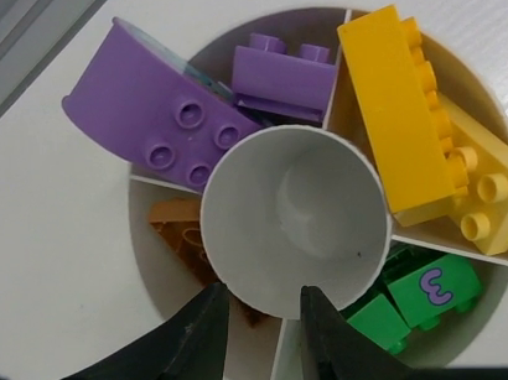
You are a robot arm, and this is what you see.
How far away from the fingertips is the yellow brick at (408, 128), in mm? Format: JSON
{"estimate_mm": 67}
